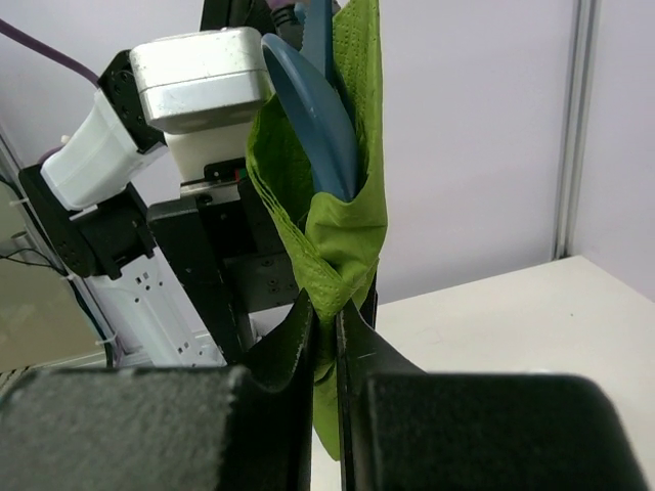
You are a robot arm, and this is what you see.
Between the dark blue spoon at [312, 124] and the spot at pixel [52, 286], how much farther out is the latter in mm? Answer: 695mm
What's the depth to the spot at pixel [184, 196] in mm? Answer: 176mm
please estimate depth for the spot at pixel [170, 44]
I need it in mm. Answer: 129mm
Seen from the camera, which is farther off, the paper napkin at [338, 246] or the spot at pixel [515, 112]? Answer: the spot at pixel [515, 112]
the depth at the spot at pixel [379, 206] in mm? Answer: 109mm
